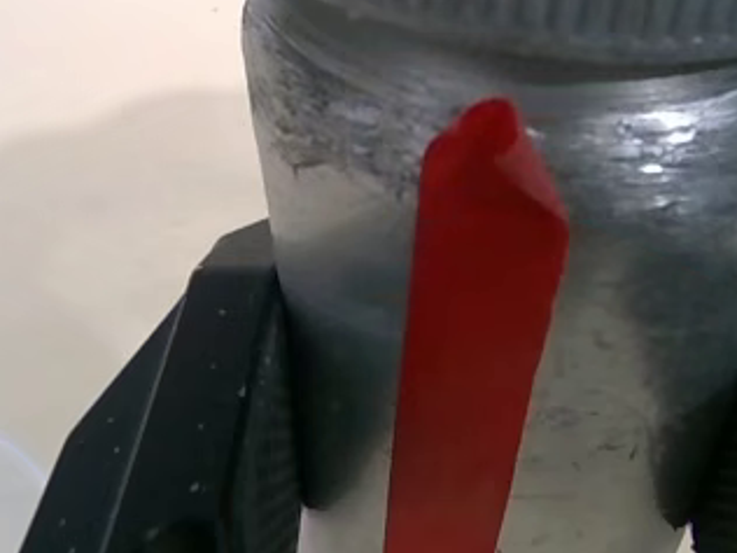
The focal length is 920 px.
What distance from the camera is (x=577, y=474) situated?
0.069m

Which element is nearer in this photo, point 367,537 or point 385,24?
point 385,24

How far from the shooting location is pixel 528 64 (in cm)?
5.4

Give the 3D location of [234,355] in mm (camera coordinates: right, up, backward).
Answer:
(-10, -6, -69)

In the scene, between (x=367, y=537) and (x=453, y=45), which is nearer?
(x=453, y=45)

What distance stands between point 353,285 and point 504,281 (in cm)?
1.2

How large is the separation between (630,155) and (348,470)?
36 mm

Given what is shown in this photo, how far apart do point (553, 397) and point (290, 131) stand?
0.026m

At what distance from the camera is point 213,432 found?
0.210 feet

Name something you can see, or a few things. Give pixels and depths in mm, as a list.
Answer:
- silver-grey jar (558, 325): 61 mm

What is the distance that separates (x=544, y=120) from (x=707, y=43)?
0.035ft

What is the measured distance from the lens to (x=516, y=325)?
61 mm

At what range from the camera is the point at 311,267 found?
0.068 meters

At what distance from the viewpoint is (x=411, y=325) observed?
0.204 feet

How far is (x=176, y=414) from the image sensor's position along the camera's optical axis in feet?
0.216

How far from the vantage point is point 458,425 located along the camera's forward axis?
0.215 ft

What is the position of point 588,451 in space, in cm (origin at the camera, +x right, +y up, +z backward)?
(1.6, -1.3, -6.8)
